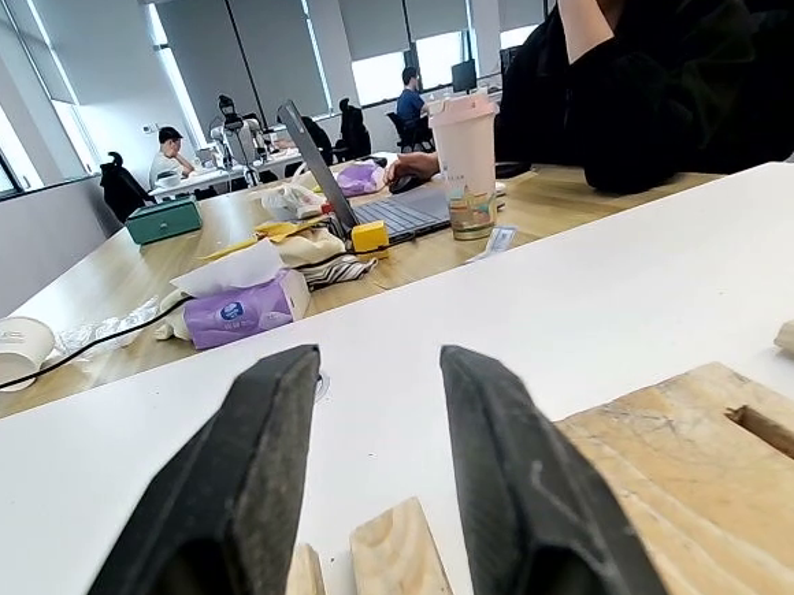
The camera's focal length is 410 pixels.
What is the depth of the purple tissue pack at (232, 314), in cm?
44.0
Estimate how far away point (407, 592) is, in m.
0.160
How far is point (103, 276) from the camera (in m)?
0.815
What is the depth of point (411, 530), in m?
0.184
